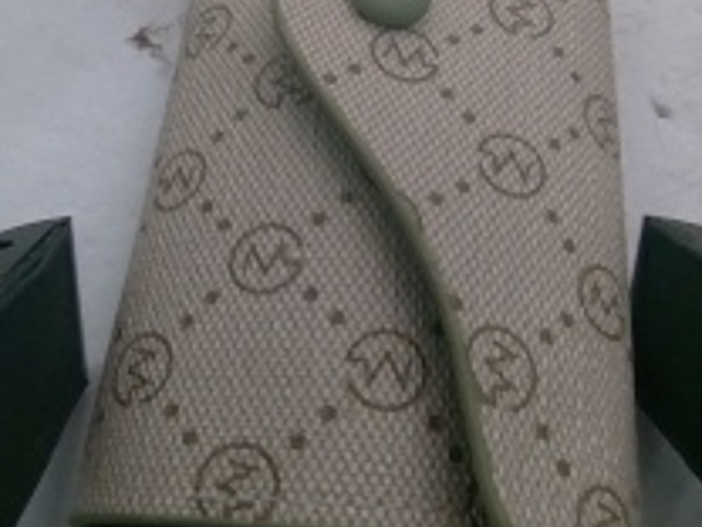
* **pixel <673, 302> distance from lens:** 0.086 m
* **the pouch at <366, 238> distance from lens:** 0.082 m
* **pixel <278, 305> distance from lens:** 0.080 m
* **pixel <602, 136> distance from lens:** 0.094 m
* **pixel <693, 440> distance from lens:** 0.083 m
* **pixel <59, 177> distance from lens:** 0.114 m
